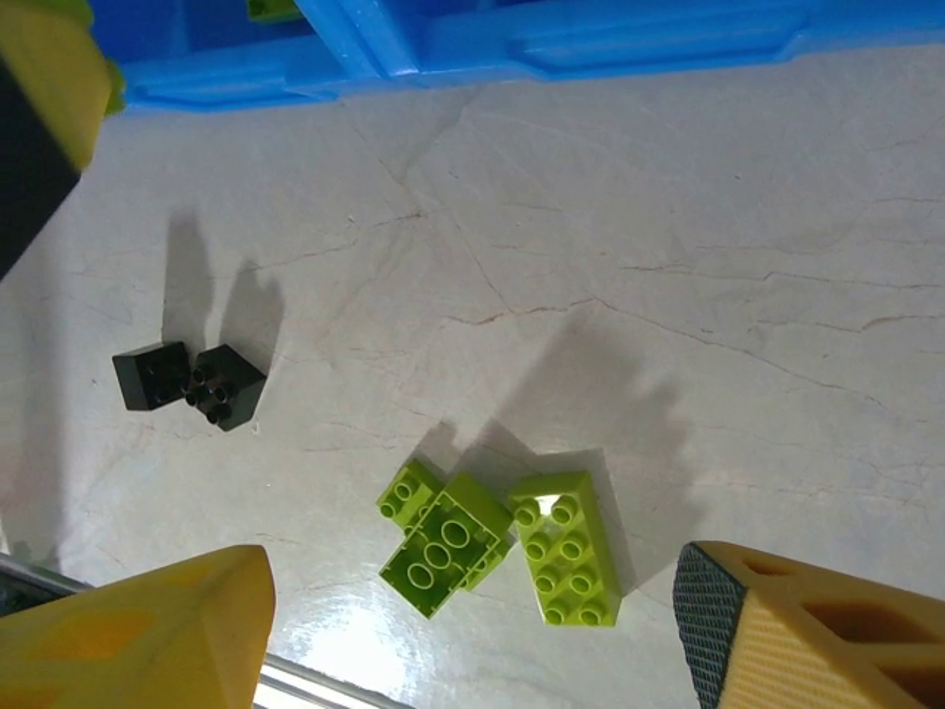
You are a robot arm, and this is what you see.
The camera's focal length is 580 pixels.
Input: Robot self-check: advance 40cm in gripper direction; still short of the blue tray at pixel (x=192, y=55)?
A. No B. Yes
Output: A
Input: The lime brick at pixel (x=558, y=523) — left of the gripper or not?
A. No B. Yes
Output: A
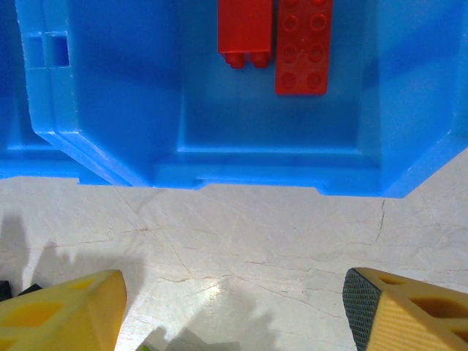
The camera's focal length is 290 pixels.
Input: Robot self-check: advance 7cm in gripper direction; still short of the small red plastic brick at pixel (x=304, y=20)?
A. Yes B. No
Output: A
Input: The small red plastic brick at pixel (x=304, y=20) — left of the gripper or not?
A. Yes B. No
Output: B
